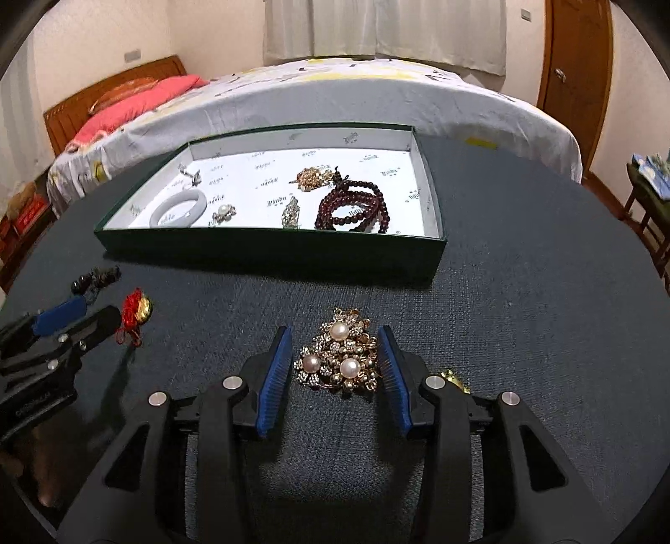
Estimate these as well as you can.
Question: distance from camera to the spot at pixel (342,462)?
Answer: About 9.4 cm

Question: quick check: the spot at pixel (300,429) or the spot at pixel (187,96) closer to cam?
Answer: The spot at pixel (300,429)

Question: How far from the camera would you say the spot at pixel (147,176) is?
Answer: About 25.3 cm

